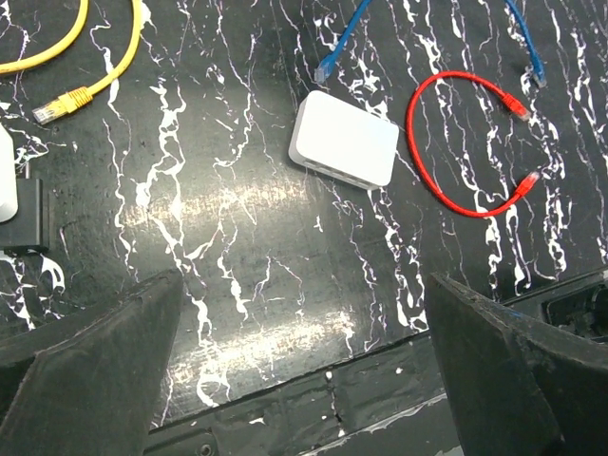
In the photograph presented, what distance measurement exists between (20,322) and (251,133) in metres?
0.24

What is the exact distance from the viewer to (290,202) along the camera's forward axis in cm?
39.1

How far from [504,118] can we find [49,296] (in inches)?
20.91

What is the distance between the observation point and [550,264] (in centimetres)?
51.3

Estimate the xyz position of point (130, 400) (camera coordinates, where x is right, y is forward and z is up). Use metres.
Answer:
(-0.046, 0.107, -0.045)

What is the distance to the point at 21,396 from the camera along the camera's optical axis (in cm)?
6.7

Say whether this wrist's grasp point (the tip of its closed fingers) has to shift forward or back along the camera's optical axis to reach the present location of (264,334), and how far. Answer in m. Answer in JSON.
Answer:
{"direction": "forward", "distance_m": 0.213}

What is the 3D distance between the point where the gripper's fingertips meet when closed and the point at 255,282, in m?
0.22

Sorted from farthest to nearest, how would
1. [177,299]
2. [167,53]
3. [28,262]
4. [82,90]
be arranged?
[167,53] → [82,90] → [28,262] → [177,299]

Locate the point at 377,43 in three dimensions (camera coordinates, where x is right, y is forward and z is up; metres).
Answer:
(0.083, 0.459, 0.207)

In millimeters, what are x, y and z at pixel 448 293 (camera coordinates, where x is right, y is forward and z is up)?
(44, 124, -20)

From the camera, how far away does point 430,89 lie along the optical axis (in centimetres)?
47.9

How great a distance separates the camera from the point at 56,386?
76mm

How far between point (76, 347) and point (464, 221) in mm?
451

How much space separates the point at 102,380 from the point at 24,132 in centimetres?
30.0

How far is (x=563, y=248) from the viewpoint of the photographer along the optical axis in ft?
1.73

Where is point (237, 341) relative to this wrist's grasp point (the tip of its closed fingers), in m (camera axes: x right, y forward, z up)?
(-0.057, 0.203, -0.078)

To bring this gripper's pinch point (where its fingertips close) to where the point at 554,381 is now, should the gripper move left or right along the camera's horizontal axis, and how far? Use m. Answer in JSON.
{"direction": "right", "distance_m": 0.045}

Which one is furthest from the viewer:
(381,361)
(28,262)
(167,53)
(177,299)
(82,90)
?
(381,361)

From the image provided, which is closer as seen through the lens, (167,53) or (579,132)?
(167,53)

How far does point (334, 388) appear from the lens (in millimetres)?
382

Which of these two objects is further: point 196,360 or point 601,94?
point 601,94

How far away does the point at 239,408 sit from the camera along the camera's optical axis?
1.141ft

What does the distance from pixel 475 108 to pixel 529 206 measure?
0.14 metres

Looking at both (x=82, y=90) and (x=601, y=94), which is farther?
(x=601, y=94)

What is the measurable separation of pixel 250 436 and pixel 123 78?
1.058 feet

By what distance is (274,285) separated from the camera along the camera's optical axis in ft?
1.22
